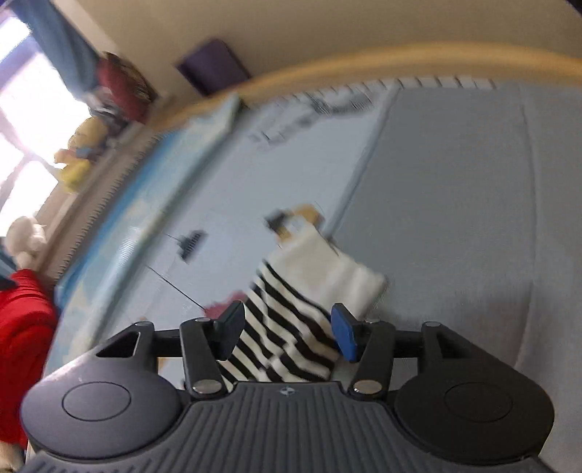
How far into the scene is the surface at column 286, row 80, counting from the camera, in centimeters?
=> 52.0 centimeters.
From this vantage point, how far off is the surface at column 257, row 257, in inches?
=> 12.4 inches.
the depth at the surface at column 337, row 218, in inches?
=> 11.1 inches.
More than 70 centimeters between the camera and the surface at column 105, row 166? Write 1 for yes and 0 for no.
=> 1
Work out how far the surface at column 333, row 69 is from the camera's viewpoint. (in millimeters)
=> 441 millimeters.
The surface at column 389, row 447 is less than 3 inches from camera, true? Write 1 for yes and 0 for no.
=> 1
